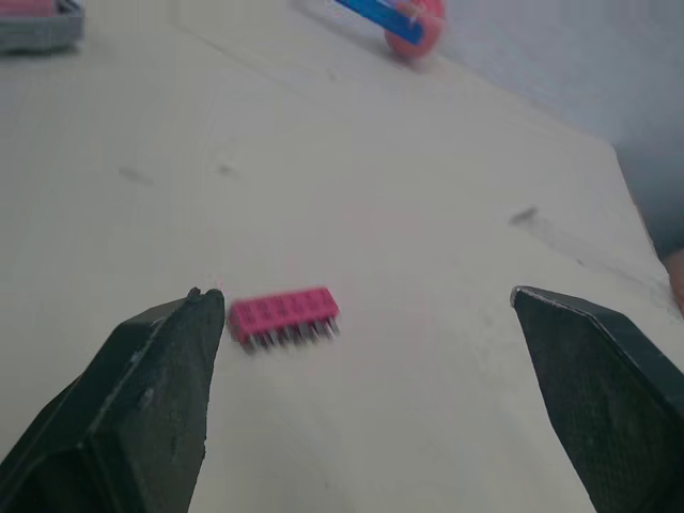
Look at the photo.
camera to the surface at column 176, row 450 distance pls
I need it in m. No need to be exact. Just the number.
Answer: 0.07
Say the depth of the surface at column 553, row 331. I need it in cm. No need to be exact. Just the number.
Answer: 8
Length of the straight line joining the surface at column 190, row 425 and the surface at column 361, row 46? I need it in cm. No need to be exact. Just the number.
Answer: 51
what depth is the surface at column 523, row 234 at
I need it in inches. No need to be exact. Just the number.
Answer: 12
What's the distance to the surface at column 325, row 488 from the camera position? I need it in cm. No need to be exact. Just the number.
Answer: 13
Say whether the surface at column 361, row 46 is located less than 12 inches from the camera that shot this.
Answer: No
